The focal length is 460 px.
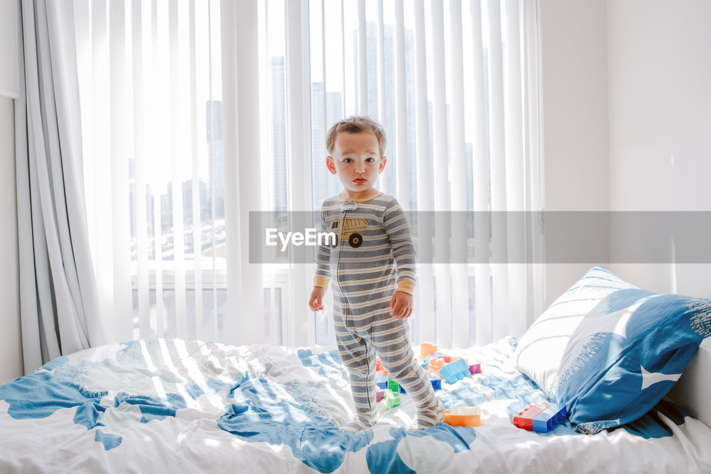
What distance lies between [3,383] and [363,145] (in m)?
1.77

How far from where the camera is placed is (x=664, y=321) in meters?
1.11

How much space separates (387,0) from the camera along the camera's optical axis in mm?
2092

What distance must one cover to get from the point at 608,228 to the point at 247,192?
1.64 m

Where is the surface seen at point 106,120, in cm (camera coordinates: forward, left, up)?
(218, 117, 55)

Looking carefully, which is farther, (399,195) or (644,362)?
(399,195)

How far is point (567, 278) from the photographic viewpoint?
212 cm

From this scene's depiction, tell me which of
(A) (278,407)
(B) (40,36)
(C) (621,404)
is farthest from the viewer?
(B) (40,36)

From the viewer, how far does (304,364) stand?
5.77ft

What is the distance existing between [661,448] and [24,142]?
2.43 metres

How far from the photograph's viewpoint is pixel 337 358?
5.92 ft

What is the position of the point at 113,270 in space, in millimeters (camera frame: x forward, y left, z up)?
(2127, 1109, -153)

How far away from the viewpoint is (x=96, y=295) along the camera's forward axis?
6.59 feet

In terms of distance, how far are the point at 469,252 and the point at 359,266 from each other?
0.95m

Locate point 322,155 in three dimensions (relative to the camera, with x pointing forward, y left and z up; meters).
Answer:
(2.12, 0.15, 0.37)

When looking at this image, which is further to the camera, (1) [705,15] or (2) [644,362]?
(1) [705,15]

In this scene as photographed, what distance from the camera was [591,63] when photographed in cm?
207

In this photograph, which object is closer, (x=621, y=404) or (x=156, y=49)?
(x=621, y=404)

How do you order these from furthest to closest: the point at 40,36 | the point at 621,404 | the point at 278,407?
the point at 40,36 > the point at 278,407 > the point at 621,404

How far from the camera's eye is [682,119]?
154 cm

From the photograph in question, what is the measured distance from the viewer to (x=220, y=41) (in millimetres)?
2111

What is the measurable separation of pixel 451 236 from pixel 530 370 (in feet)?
2.49

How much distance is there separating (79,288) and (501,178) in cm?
191
